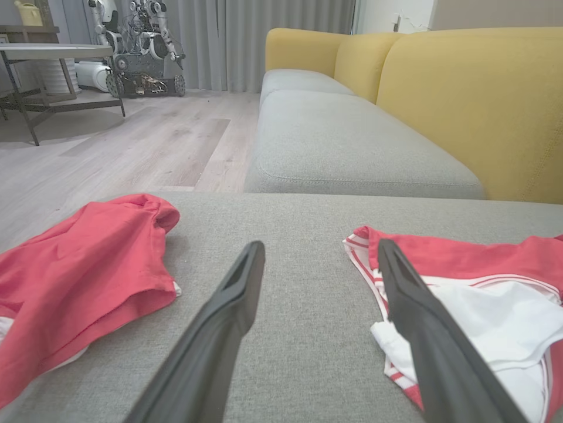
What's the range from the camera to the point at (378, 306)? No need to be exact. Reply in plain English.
24 centimeters.
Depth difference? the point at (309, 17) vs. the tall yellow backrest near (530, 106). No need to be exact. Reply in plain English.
Just about 265 centimeters.
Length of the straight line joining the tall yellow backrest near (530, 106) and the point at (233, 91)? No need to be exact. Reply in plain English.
Estimated: 339 centimeters.
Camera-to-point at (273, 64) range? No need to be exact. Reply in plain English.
Close to 271 centimeters.
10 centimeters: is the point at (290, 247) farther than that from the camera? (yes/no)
yes
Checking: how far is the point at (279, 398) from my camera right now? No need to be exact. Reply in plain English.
Close to 18 centimeters.
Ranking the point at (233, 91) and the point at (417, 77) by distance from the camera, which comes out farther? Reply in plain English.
The more distant is the point at (233, 91).
